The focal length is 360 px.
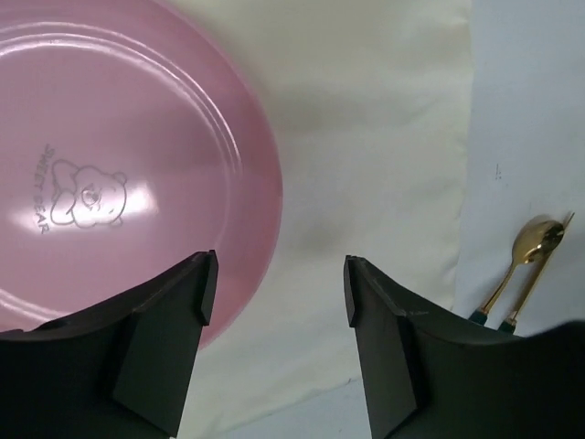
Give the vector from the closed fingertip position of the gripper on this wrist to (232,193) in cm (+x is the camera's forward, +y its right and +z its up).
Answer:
(6.4, -2.9, 3.4)

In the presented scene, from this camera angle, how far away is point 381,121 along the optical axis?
0.760 feet

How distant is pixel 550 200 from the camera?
1.015 ft

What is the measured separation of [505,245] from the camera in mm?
309

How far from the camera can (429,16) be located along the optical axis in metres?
0.22

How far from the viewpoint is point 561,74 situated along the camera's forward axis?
271 millimetres

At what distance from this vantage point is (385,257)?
26.4 cm

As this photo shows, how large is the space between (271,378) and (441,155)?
20.2 centimetres

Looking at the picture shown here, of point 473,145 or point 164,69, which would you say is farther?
point 473,145

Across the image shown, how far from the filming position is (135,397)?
0.272 ft

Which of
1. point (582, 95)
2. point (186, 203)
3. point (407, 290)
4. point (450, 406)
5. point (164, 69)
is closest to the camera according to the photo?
point (450, 406)

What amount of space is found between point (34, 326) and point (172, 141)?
130mm

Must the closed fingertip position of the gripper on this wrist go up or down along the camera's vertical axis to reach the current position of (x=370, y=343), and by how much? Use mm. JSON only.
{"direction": "down", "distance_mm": 21}

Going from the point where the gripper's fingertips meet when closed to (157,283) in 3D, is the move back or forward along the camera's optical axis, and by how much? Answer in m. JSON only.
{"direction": "back", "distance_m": 0.042}

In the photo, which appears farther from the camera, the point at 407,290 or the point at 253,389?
the point at 253,389

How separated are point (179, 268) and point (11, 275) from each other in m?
0.13

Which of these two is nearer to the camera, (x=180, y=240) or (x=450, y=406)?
(x=450, y=406)

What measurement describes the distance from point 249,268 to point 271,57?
12.6cm

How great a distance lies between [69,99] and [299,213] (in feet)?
0.46

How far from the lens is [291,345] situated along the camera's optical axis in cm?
26.1

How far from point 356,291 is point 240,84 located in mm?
130

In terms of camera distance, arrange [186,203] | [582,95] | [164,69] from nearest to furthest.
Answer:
[164,69]
[186,203]
[582,95]

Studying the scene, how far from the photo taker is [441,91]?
9.34 inches

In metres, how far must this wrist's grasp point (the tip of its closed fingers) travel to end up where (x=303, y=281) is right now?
0.10

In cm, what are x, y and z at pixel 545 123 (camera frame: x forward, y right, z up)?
(28.1, 20.0, 7.9)

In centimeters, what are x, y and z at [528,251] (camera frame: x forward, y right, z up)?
(30.9, 20.5, -2.4)

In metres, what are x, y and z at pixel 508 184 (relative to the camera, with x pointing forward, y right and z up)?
(0.288, 0.175, 0.031)
